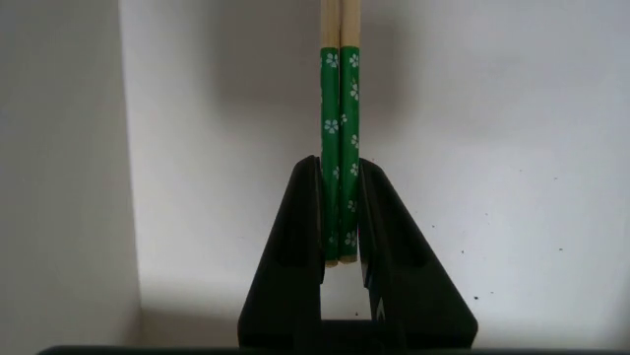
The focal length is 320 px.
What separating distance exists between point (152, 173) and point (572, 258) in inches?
9.47

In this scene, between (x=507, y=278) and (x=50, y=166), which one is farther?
(x=507, y=278)

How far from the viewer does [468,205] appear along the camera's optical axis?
0.176 m

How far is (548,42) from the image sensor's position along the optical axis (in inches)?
5.91

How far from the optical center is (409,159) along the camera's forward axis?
17.1cm

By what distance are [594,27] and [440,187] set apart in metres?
0.099

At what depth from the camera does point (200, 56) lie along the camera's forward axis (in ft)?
0.531

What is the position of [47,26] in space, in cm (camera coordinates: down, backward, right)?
(-5.5, -11.8, -9.7)

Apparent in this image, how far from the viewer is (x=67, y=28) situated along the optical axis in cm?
12.6

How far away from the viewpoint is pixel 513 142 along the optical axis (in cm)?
16.4

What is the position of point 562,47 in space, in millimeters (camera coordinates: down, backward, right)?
(-60, -150, 117)

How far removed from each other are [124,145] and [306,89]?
0.101 m

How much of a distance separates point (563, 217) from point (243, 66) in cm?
18.8

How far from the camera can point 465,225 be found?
0.588ft

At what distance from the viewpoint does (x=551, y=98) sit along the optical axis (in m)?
0.157

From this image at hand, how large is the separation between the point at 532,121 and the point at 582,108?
0.92 inches

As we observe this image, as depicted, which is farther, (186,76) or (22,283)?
(186,76)

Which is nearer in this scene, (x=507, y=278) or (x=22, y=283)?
(x=22, y=283)

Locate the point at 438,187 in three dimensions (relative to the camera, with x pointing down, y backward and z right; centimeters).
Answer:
(0.6, -17.4, 6.8)

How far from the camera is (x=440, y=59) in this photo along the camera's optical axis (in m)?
0.156

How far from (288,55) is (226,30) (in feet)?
0.107
